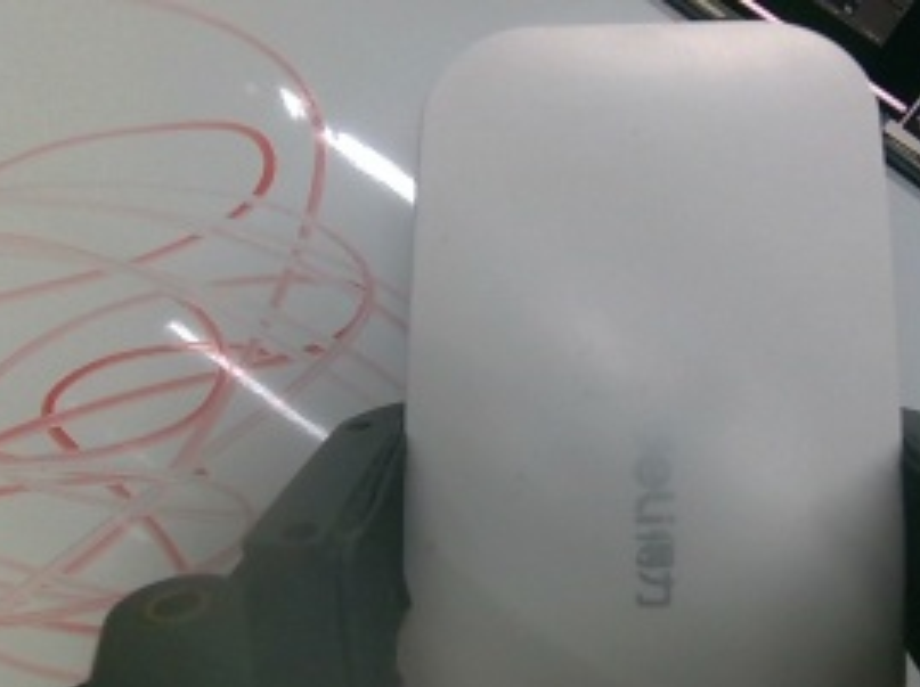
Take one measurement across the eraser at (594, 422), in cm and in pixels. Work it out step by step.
Real span ≈ 5.8 cm
Opposite edges: (408, 422), (897, 422)
Apparent span = 897 - 408 = 489 px
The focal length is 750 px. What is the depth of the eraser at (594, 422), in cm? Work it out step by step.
Distance = focal length · real span / apparent span = 750 · 5.8 / 489 = 8.9 cm
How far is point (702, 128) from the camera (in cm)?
9.1
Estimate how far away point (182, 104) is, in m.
0.126
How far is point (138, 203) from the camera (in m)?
0.124
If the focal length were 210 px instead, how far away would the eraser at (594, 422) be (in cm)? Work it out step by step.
Distance = focal length · real span / apparent span = 210 · 5.8 / 489 = 2.5 cm
